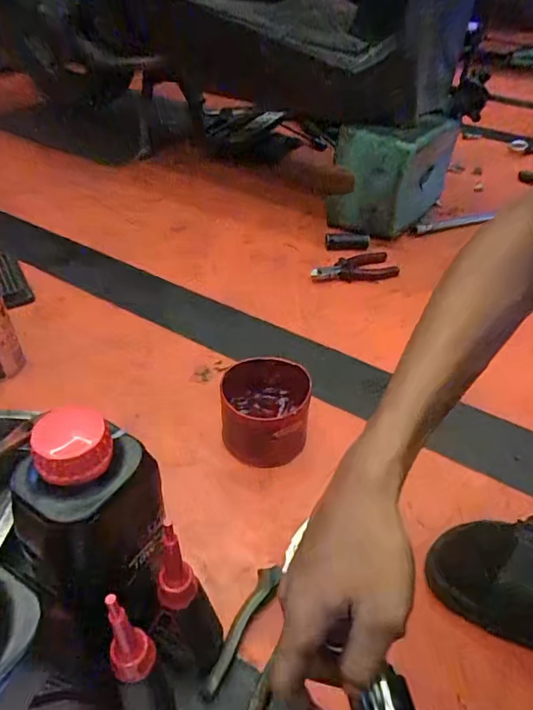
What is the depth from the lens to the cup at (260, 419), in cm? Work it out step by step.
Edge pixels: (265, 357), (265, 468)
True size parallel to the image plane: about 12.7 cm
Size in pixels = 468 - 357 = 111 px
Focal length: about 500 px
Distance = focal length * true size / size in pixels = 500 * 12.7 / 111 = 57.2 cm
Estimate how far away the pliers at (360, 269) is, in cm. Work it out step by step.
Edge pixels: (311, 271), (399, 269)
True size parallel to the image plane: about 15.2 cm
Size in pixels = sqrt((399 - 311)^2 + (271 - 269)^2) = 88 px
Distance = focal length * true size / size in pixels = 500 * 15.2 / 88 = 86.4 cm
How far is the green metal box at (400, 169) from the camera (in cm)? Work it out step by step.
Edge pixels: (334, 159), (451, 159)
True size parallel to the image plane: about 22.8 cm
Size in pixels = 451 - 334 = 117 px
Distance = focal length * true size / size in pixels = 500 * 22.8 / 117 = 97.4 cm
